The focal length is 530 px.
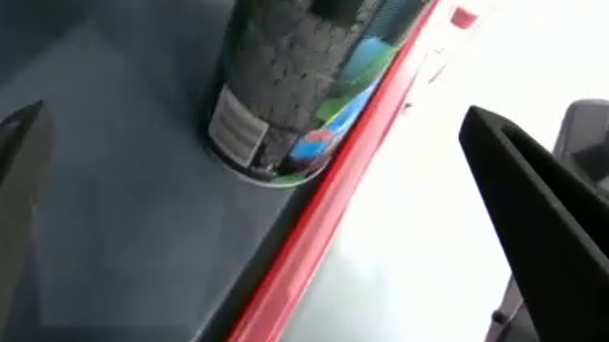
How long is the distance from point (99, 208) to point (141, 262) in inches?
1.09

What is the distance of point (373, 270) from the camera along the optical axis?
4.032ft

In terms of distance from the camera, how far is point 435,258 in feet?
4.280

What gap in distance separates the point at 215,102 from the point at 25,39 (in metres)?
0.099

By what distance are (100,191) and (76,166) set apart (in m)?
0.015

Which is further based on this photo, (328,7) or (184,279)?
(184,279)

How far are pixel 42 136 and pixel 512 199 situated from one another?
10.1cm

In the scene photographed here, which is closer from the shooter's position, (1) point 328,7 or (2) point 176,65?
(1) point 328,7

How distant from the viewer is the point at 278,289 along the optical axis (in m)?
0.224

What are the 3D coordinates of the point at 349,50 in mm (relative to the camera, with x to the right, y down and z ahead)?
(13, -37, 166)

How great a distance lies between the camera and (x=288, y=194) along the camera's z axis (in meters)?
0.245

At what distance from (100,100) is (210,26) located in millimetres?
74

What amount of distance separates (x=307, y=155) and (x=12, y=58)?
0.141 m

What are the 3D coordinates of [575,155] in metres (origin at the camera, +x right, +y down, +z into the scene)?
(0.265, -0.017, 0.571)

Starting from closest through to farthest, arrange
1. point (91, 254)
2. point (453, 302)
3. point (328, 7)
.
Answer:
1. point (328, 7)
2. point (91, 254)
3. point (453, 302)

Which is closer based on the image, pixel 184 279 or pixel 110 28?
pixel 184 279

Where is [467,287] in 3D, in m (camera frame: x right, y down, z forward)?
(0.362, 0.265, 1.285)

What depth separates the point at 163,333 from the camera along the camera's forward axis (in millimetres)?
187

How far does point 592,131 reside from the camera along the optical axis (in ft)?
1.926

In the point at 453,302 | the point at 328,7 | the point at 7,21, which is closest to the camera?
the point at 328,7

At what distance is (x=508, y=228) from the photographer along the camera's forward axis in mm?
116

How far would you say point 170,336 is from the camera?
187 mm

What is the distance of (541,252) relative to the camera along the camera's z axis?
10.5 cm
